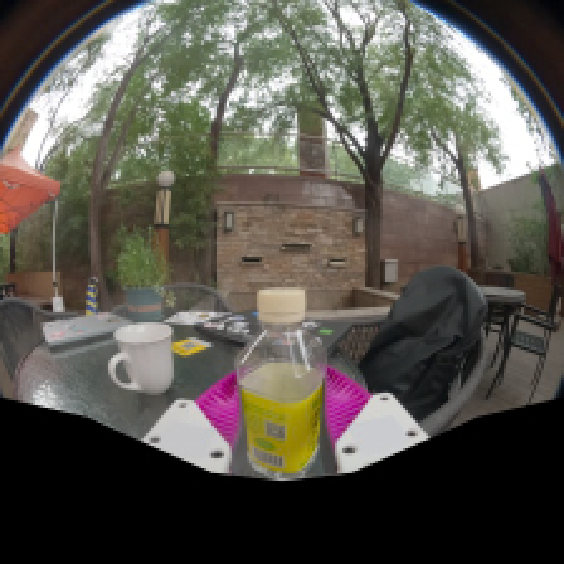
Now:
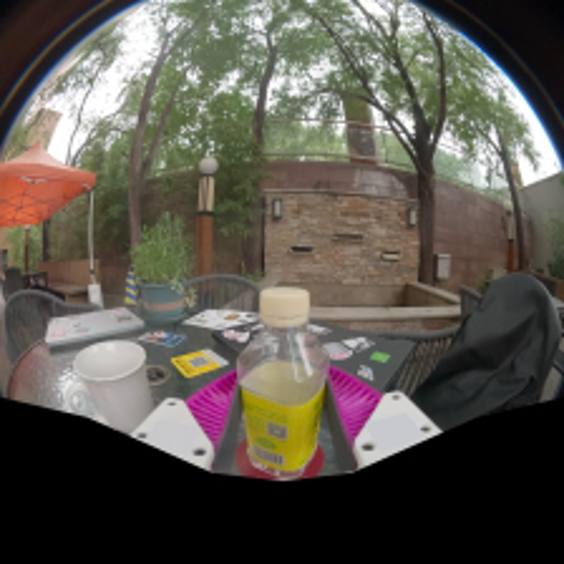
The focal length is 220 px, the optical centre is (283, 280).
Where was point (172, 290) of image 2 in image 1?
[155, 293]
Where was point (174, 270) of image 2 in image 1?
[157, 276]
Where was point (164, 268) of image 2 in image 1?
[147, 274]
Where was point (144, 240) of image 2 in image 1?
[128, 250]
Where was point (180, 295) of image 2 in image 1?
[161, 298]
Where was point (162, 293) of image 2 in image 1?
[145, 296]
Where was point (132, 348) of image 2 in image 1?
[155, 327]
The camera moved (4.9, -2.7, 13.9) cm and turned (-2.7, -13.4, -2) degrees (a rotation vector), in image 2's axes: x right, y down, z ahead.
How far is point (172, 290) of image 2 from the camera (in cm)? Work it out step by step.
Match in image 1: (155, 293)
Lens distortion: too large to triangulate
Estimated depth ≈ 54.7 cm
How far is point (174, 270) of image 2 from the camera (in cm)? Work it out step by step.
Match in image 1: (157, 276)
Lens distortion: too large to triangulate
Estimated depth ≈ 54.9 cm
